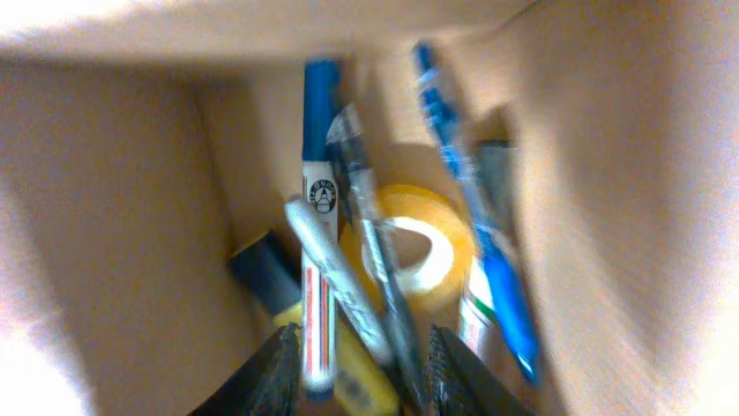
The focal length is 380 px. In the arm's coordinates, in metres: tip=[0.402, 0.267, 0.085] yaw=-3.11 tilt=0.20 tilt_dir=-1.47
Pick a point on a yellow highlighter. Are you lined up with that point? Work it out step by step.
Yellow highlighter: at (262, 267)
Spot straight below the gripper: (368, 257)
Offset right in the picture ≈ -0.046 m
Offset up in the picture ≈ -0.008 m
Picture right, in the arm's axes = (cos(yaw), sin(yaw)) = (cos(-3.11), sin(-3.11)) = (-1.000, -0.032)
Picture up, in the arm's axes = (-sin(yaw), cos(yaw)) = (0.032, -1.000)
Move = offset right * picture right + offset up * picture up = -0.046 * (-1.000, -0.032) + (-0.008) * (0.032, -1.000) = (0.046, 0.009) m
Target = tip + move = (0.402, 0.267) + (0.046, 0.009) = (0.448, 0.276) m
Distance to move = sqrt(0.046^2 + 0.009^2) = 0.047 m
Lined up (within 0.02 m)? 0.047 >= 0.02, so no
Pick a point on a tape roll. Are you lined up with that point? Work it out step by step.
Tape roll: at (419, 213)
Spot straight below the gripper: (368, 257)
Offset right in the picture ≈ 0.022 m
Offset up in the picture ≈ 0.016 m
Picture right, in the arm's axes = (cos(yaw), sin(yaw)) = (cos(-3.11), sin(-3.11)) = (-1.000, -0.032)
Picture up, in the arm's axes = (-sin(yaw), cos(yaw)) = (0.032, -1.000)
Move = offset right * picture right + offset up * picture up = 0.022 * (-1.000, -0.032) + 0.016 * (0.032, -1.000) = (-0.021, -0.017) m
Target = tip + move = (0.402, 0.267) + (-0.021, -0.017) = (0.381, 0.250) m
Distance to move = sqrt((-0.021)^2 + (-0.017)^2) = 0.027 m
Lined up (within 0.02 m)? 0.027 >= 0.02, so no
